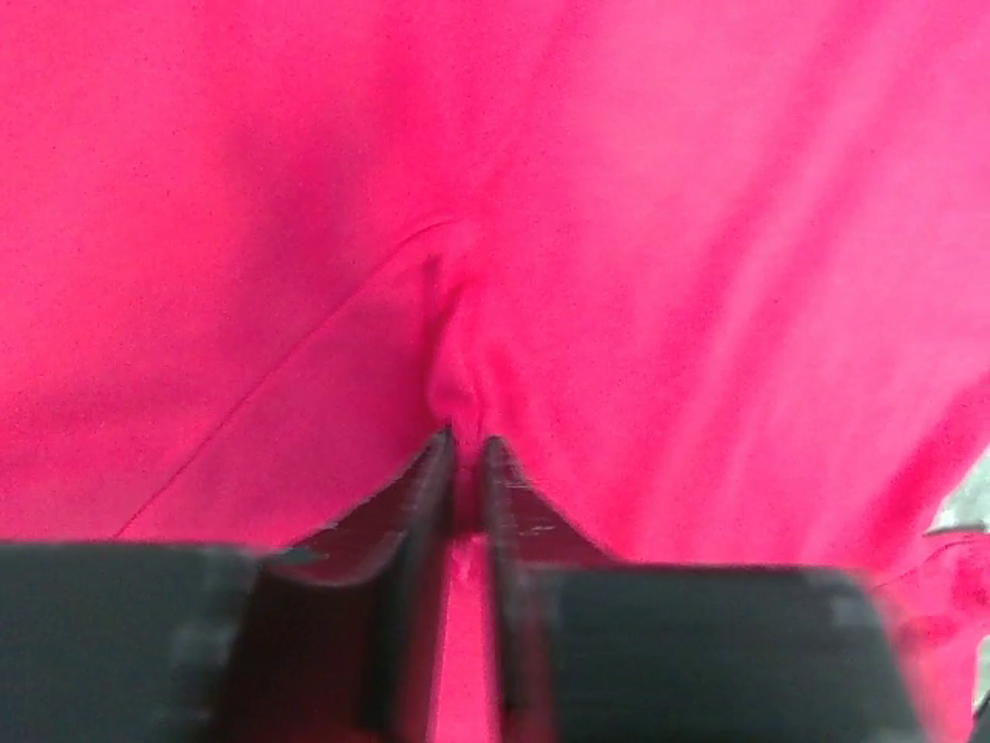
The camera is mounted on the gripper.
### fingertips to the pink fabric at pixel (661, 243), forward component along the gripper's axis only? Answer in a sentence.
Along where the gripper points, the separation between its tips and the pink fabric at pixel (661, 243) is 5.4 centimeters.

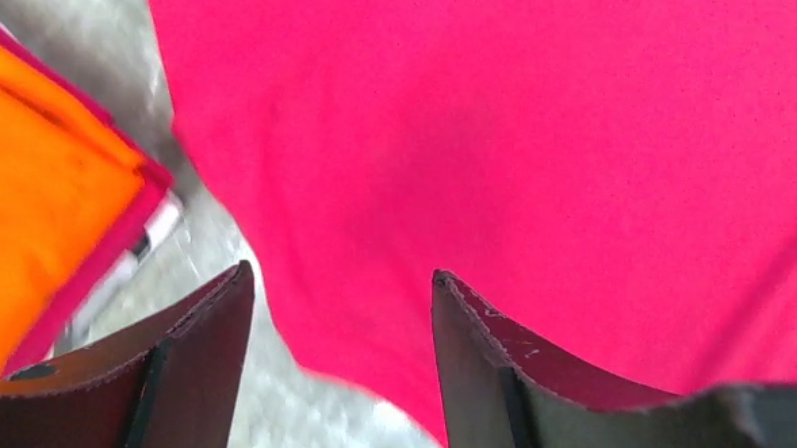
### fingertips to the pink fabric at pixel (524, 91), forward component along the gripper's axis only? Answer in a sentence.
Along where the gripper points, the separation between its tips and the pink fabric at pixel (524, 91) is 15.3 centimeters.

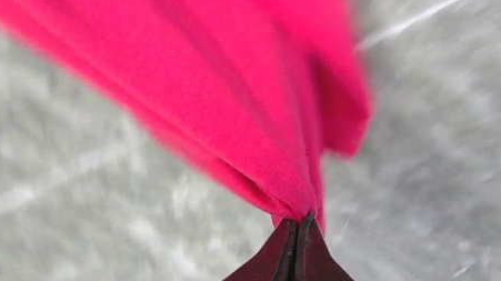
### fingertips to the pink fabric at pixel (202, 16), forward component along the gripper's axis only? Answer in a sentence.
Along where the gripper points, the separation between its tips and the pink fabric at pixel (202, 16) is 9.1 centimeters.

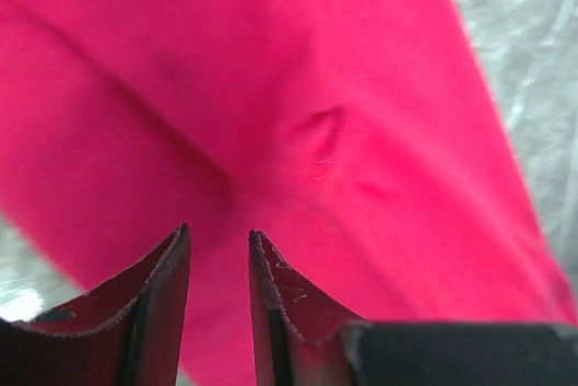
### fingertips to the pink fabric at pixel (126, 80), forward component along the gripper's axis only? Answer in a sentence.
Along where the gripper points, the separation between its tips and the pink fabric at pixel (126, 80) is 4.6 centimeters.

